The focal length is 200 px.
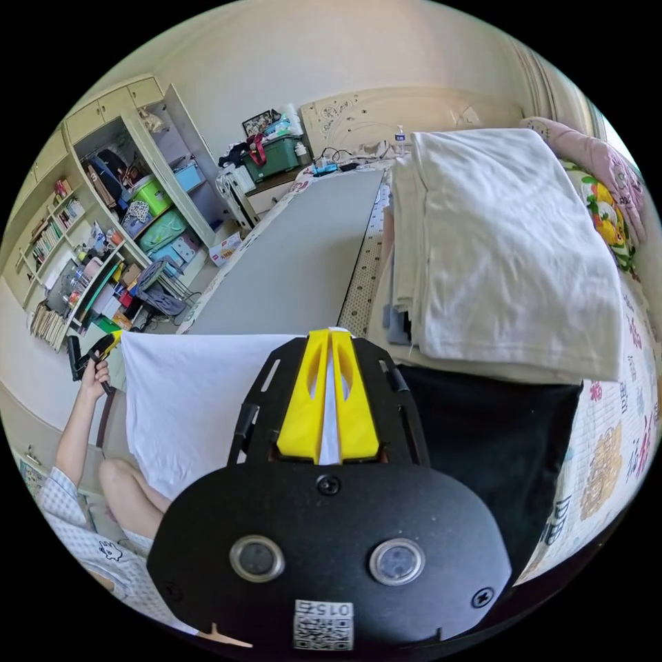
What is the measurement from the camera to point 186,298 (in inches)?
94.32

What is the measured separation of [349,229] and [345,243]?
112 millimetres

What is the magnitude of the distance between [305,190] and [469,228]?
1600mm

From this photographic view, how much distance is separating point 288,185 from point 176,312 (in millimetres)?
2183

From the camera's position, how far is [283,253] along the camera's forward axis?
79.3 cm

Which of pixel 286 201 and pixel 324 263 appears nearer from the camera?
pixel 324 263

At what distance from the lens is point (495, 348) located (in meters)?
0.231

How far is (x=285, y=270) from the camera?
70.5cm

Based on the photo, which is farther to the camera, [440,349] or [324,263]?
[324,263]

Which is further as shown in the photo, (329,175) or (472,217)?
(329,175)

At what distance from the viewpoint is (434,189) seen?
0.280m

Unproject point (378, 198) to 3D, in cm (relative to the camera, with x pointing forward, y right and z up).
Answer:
(88.6, 24.1, 76.9)

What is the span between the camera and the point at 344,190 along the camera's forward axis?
1.084m

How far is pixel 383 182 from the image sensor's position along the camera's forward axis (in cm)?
104.2

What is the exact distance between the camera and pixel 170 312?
2.094 metres

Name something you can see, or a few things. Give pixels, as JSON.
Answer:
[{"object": "carved cream headboard", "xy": [407, 110]}]

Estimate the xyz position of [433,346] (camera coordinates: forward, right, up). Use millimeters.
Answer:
(274, 150, -7)

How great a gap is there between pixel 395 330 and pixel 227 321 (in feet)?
1.882
